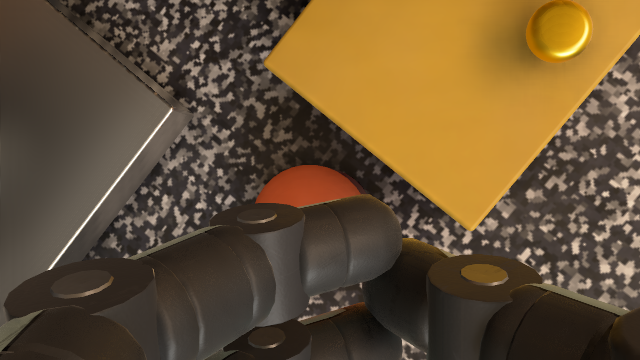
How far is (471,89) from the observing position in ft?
0.724

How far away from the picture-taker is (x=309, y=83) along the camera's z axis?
0.758 ft

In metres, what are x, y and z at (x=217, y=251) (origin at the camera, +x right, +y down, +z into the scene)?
(-0.020, 0.014, 0.106)

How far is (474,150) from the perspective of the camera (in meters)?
0.220

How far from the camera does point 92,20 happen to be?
31.4 cm

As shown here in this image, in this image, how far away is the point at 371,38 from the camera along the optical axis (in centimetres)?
22.7

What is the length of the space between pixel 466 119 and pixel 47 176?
0.211 metres

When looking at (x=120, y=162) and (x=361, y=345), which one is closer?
(x=361, y=345)

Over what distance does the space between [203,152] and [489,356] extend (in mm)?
224

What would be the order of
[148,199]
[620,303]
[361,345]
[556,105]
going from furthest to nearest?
[148,199], [620,303], [556,105], [361,345]

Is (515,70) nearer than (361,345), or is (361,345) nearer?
(361,345)

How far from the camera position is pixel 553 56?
196 millimetres

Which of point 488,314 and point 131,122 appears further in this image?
point 131,122

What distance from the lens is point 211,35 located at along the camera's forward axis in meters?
0.303

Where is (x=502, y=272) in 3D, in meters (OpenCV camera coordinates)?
(0.039, 0.020, 0.119)

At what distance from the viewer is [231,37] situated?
11.86 inches

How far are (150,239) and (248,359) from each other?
201 mm

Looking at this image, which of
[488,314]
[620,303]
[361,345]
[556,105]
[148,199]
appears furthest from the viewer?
[148,199]

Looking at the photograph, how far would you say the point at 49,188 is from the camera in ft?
0.939

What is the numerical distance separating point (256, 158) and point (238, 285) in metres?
0.197

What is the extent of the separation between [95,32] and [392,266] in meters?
0.248

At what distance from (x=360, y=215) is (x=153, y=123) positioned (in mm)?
181

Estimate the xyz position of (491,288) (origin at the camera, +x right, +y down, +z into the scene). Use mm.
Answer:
(35, 22, 113)
